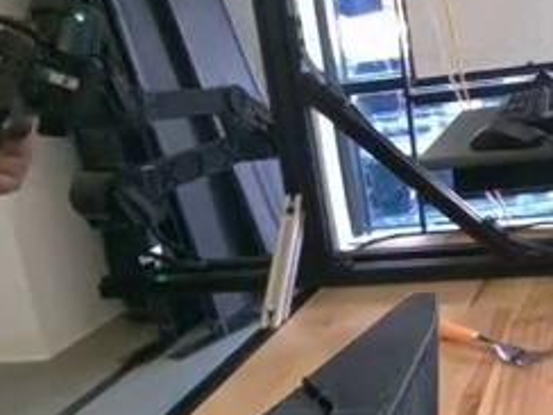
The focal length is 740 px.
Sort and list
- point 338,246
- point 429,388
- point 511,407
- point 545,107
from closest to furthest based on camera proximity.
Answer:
1. point 429,388
2. point 511,407
3. point 338,246
4. point 545,107

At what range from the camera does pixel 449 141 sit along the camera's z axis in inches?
49.46

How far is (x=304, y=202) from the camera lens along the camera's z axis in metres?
0.829

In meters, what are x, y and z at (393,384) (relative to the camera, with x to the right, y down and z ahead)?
(0.012, 0.018, 0.073)

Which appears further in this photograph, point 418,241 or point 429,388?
point 418,241

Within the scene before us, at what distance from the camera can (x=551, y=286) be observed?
2.306 feet

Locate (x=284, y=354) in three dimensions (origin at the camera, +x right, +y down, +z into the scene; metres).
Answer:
(0.011, 0.133, 0.688)

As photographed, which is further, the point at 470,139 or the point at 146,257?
the point at 470,139

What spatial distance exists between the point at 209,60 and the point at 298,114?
2773 millimetres

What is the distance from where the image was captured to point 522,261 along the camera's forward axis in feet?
2.438

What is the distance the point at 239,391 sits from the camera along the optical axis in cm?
63.5

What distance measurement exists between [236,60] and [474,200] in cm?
267.8

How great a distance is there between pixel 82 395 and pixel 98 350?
410mm

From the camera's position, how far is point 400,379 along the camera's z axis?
0.243 feet

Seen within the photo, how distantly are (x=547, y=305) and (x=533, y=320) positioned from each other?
37 mm

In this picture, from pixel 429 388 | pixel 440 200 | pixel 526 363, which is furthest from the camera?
pixel 440 200

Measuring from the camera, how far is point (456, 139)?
4.166ft

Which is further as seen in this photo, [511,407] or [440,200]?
[440,200]

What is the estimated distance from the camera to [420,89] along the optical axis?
11.314ft

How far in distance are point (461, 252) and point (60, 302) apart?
272.5 cm

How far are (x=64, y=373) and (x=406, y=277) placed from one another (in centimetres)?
244.6

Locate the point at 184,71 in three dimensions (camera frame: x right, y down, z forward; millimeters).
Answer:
(-378, -601, 3437)

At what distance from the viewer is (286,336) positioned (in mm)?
730
